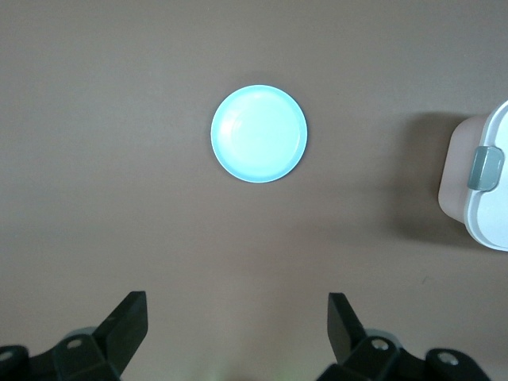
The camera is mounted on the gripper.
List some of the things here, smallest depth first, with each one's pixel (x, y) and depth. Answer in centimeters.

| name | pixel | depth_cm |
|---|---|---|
| white plastic food container | [473, 192] | 45.9 |
| light blue round lid | [259, 133] | 60.1 |

